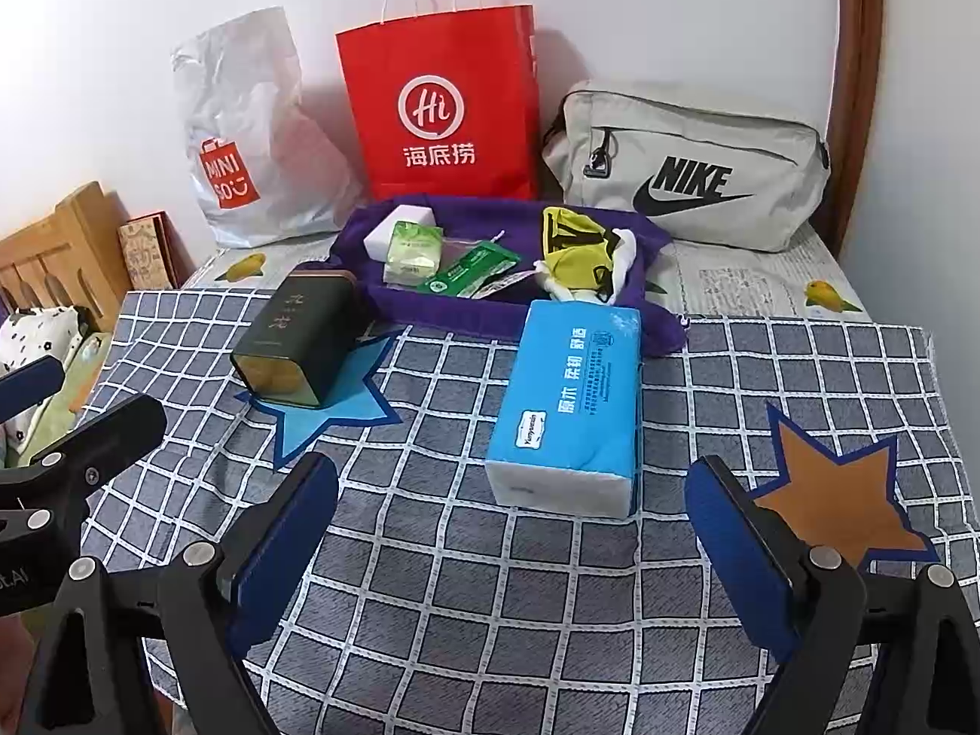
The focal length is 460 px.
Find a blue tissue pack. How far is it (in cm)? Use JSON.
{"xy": [563, 449], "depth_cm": 26.3}
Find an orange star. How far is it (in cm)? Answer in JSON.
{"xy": [839, 503], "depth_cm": 25.7}
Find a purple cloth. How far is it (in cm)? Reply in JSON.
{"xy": [500, 316], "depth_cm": 40.5}
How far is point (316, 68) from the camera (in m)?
0.593
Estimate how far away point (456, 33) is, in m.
0.452
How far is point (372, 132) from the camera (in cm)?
55.2
